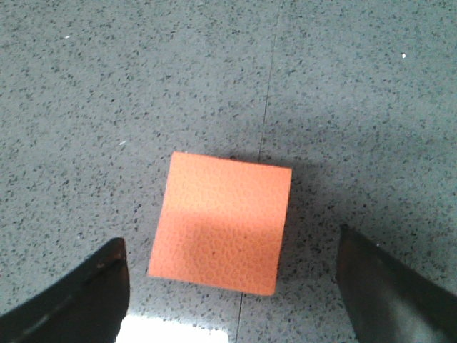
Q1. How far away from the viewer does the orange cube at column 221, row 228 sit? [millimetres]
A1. Approximately 168 millimetres.

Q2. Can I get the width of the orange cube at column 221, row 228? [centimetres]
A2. Best guess: 5.9 centimetres.

